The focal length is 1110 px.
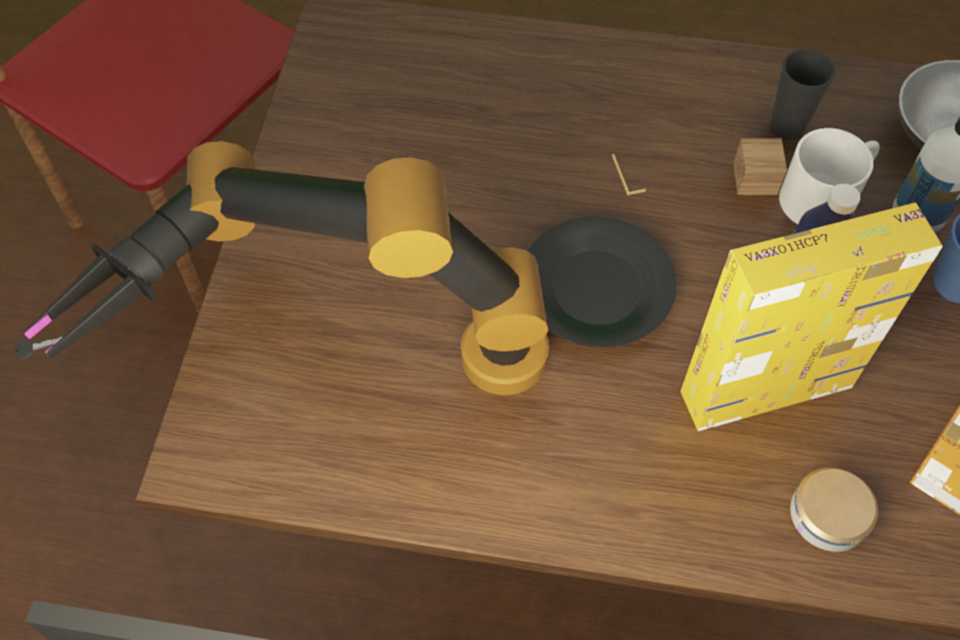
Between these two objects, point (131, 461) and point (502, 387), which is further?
point (131, 461)

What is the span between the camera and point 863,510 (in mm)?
1162

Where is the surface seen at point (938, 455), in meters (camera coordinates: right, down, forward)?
(0.498, 0.147, 1.204)

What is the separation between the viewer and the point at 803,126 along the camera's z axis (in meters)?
1.44

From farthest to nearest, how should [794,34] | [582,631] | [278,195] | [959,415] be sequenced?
[794,34]
[582,631]
[959,415]
[278,195]

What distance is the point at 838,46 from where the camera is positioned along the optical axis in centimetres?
269.2

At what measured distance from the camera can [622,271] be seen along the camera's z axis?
135.0 cm

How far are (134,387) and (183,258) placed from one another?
0.30 meters

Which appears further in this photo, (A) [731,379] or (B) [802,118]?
(B) [802,118]

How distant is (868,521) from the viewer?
45.50 inches

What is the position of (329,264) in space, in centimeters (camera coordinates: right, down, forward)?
(-18.5, -6.8, 135.9)

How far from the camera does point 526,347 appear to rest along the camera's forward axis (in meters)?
1.24

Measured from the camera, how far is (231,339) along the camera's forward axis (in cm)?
130.5

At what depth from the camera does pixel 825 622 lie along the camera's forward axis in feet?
6.50

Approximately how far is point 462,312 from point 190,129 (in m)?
0.87

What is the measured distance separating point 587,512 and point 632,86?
2.023ft

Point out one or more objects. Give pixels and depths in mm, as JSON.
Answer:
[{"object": "plate", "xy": [603, 281], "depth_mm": 1342}, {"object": "mug", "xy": [827, 166], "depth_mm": 1413}]

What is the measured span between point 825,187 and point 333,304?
23.72 inches
